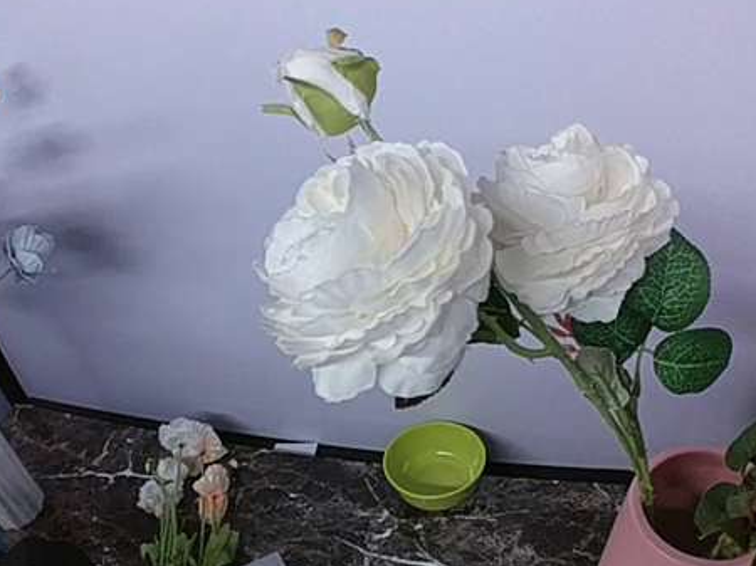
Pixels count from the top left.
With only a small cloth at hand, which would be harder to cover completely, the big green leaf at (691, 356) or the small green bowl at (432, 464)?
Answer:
the small green bowl
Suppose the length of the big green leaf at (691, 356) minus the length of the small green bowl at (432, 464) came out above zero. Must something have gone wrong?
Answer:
yes
